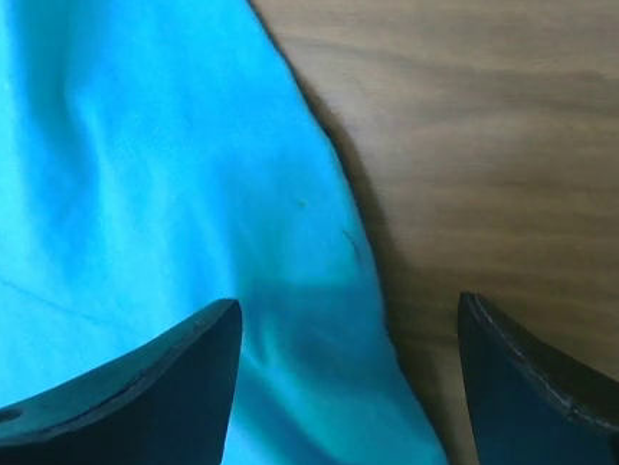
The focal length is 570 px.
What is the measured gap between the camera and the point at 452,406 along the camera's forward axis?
6.19 inches

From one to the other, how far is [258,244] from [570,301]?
0.09 metres

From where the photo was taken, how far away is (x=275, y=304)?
0.546 feet

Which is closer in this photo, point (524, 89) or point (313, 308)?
point (524, 89)

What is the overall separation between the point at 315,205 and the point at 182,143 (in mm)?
45

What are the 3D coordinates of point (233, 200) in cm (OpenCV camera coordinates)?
(-2.1, -0.9, 16.5)

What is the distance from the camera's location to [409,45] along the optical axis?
0.14 meters

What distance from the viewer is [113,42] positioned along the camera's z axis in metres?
0.17

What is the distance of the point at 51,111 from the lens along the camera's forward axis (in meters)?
0.18

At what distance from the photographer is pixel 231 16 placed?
6.23 inches

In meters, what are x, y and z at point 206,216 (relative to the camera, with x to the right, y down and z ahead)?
(-0.029, -0.005, 0.169)

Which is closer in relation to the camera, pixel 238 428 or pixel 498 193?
pixel 498 193

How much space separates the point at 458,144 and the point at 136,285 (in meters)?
0.11

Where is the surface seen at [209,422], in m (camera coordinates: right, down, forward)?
(-0.021, 0.040, 0.121)

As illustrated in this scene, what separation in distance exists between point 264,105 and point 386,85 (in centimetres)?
3.5

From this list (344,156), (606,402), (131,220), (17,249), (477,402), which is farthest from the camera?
(17,249)

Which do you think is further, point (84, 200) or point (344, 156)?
point (84, 200)

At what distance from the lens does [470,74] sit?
5.40 inches

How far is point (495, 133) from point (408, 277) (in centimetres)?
4.5

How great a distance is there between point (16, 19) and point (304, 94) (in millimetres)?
83

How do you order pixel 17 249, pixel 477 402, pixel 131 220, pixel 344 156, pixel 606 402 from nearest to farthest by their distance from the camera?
pixel 606 402 < pixel 477 402 < pixel 344 156 < pixel 131 220 < pixel 17 249

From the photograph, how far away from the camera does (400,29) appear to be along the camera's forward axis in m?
0.14

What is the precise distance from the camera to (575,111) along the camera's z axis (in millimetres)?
129
